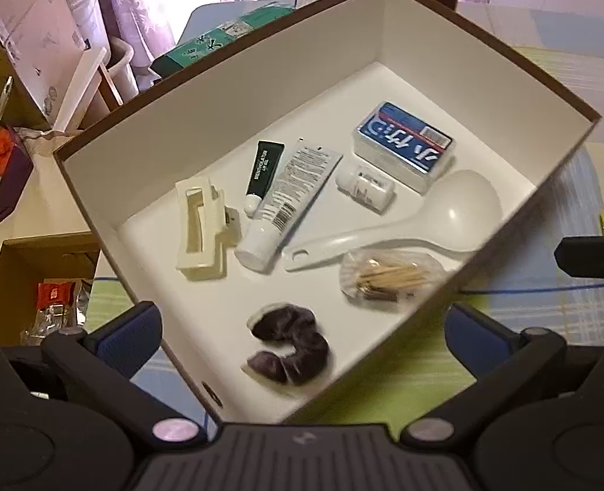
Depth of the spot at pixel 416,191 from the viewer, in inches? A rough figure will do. 15 in
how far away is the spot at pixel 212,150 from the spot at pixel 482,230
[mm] 245 mm
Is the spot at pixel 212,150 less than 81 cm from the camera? Yep
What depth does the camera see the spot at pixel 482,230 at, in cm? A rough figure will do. 33 cm
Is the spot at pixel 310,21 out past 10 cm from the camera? Yep
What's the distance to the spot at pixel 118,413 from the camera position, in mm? 65 mm
